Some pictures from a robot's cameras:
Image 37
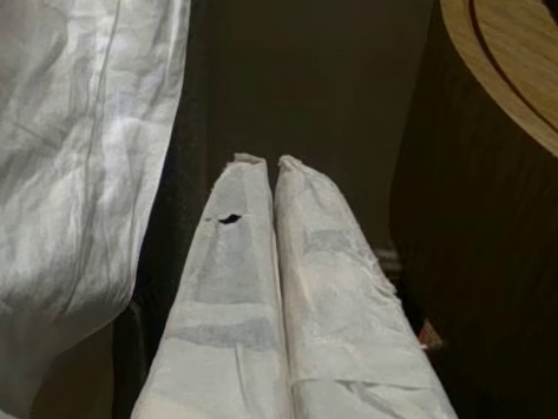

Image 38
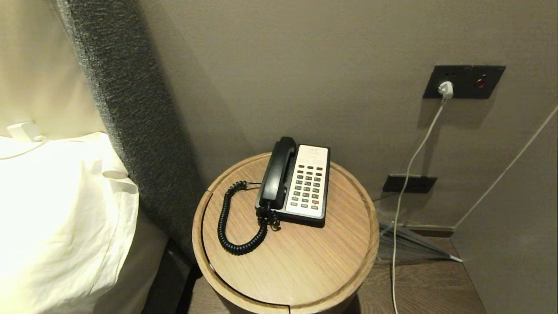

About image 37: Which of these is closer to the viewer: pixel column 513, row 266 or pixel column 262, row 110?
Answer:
The nearer one is pixel column 513, row 266.
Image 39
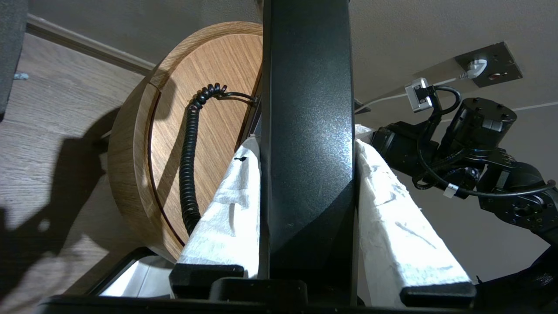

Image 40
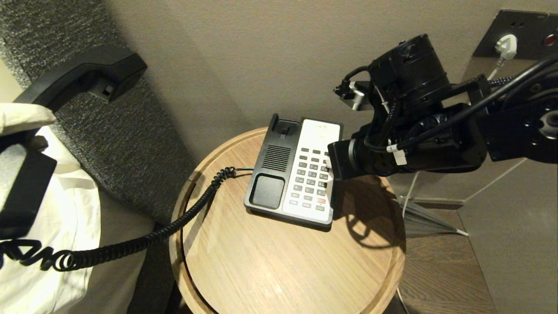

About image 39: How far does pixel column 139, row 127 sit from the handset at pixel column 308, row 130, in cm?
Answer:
approx 28 centimetres
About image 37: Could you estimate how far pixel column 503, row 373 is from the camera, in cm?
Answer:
The depth is 41 centimetres.
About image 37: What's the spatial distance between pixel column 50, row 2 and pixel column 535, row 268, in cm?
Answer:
Close to 25 centimetres.
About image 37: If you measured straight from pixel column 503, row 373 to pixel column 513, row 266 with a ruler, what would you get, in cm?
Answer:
About 7 centimetres, straight-line.
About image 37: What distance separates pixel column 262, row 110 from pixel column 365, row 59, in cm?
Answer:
12 centimetres or so.
